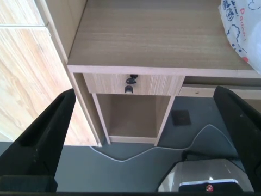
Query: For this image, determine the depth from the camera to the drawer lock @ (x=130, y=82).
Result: The depth is 48.2 cm.
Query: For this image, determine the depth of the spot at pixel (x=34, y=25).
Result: The depth is 36.1 cm.
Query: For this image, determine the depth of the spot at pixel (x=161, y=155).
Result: The depth is 100.1 cm.
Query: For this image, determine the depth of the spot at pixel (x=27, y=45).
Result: The depth is 40.2 cm.
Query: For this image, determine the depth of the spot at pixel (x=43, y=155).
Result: The depth is 8.3 cm.
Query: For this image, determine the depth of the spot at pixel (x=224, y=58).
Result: The depth is 46.7 cm.
